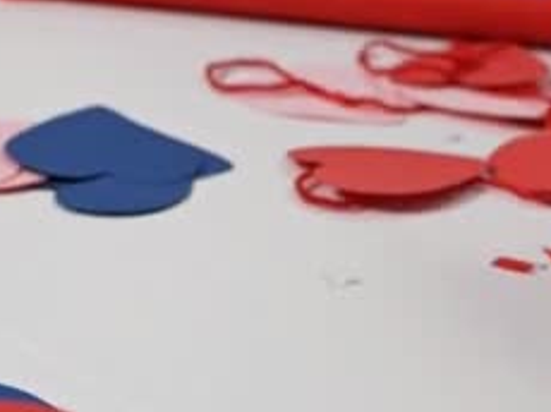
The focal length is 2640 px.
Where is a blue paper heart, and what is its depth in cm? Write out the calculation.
Pixel: (106, 149)
Edge pixels: (8, 142), (228, 164)
Apparent span = sqrt((228 - 8)^2 + (164 - 142)^2) = 221 px
Actual span: about 9.3 cm
Distance from the camera = focal length * actual span / apparent span = 2640 * 9.3 / 221 = 111.1 cm
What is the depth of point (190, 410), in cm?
91.5
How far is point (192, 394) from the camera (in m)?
0.93
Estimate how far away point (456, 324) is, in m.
0.98
